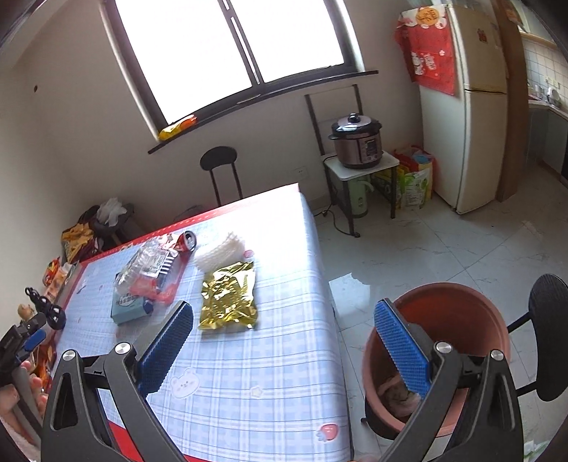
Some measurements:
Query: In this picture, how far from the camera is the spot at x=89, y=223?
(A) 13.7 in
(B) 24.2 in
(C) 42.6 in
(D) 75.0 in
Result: (C) 42.6 in
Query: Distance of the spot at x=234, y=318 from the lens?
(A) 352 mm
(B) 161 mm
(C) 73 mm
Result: (A) 352 mm
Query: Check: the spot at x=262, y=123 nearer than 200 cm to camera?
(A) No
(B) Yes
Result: (B) Yes
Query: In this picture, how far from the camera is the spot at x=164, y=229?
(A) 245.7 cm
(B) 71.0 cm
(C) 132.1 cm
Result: (B) 71.0 cm
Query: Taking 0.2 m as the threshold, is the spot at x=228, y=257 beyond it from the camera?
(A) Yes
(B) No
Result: (A) Yes
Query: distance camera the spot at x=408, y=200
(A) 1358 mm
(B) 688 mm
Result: (A) 1358 mm
